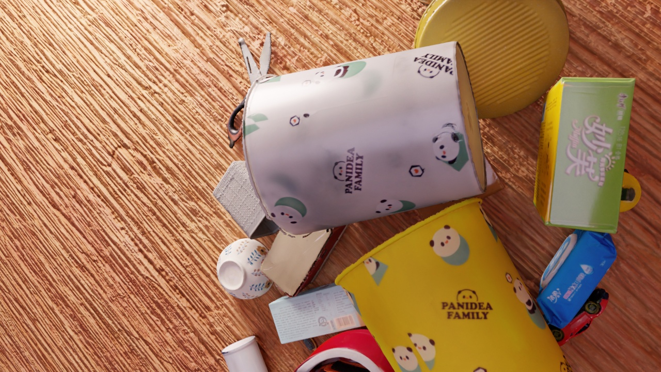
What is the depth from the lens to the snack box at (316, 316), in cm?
81.4
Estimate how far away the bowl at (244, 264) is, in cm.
86.9
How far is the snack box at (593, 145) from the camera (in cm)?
57.0
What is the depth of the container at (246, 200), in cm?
82.9
